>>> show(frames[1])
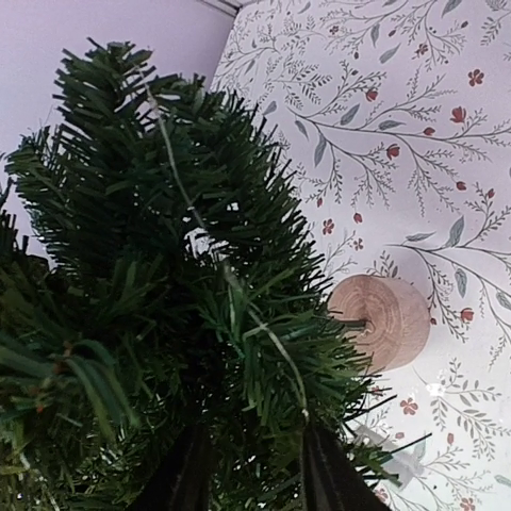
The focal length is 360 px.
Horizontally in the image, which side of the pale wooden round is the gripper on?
Left.
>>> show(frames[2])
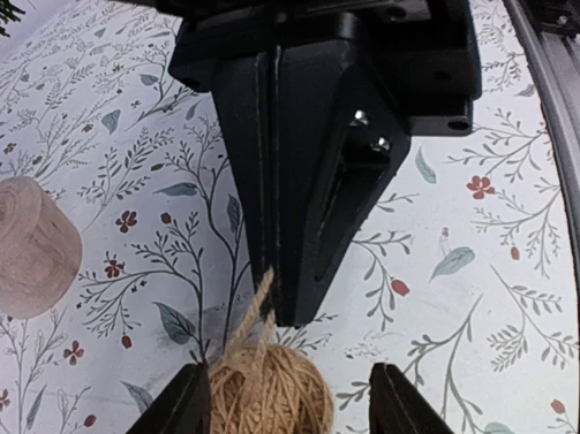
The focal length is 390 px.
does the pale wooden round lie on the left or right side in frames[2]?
Left.
